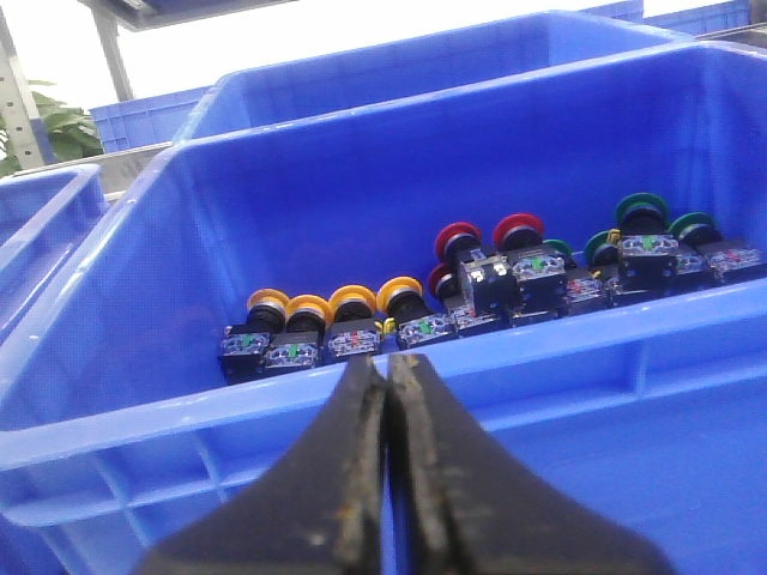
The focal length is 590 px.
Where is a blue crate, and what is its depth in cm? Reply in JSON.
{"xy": [283, 92], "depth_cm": 75.0}
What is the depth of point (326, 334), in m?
0.432
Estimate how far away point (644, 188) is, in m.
0.492
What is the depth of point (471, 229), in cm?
45.6
